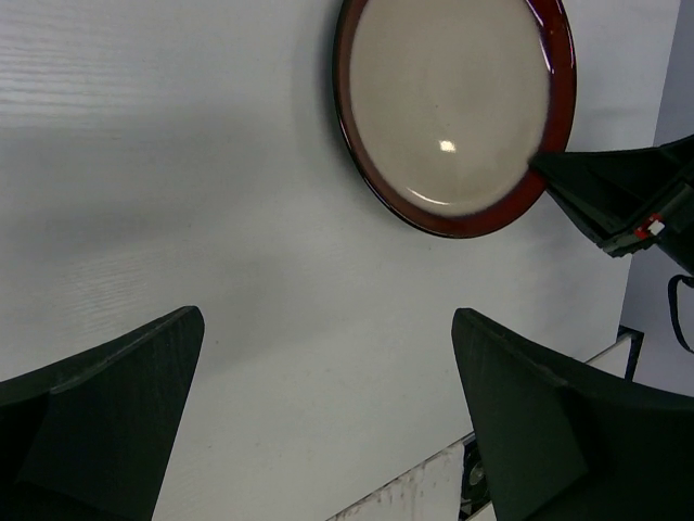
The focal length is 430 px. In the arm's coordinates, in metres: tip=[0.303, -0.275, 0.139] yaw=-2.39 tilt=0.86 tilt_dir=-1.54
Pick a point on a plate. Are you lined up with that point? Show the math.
Plate: pixel (450, 103)
Spot straight below the gripper: (206, 251)
Gap right in the picture ≈ 0.169 m
Gap up in the picture ≈ 0.087 m
Picture right, in the arm's axes = (cos(yaw), sin(yaw)) = (cos(-2.39), sin(-2.39)) = (-0.731, -0.683)
Picture up, in the arm's axes = (-sin(yaw), cos(yaw)) = (0.683, -0.731)
Move = gap right * picture right + gap up * picture up = 0.169 * (-0.731, -0.683) + 0.087 * (0.683, -0.731) = (-0.064, -0.179) m
New position = tip + move = (0.303, -0.275) + (-0.064, -0.179) = (0.239, -0.454) m
Distance to move = sqrt((-0.064)^2 + (-0.179)^2) = 0.190 m
Lined up (within 0.02 m)? 0.190 >= 0.02, so no
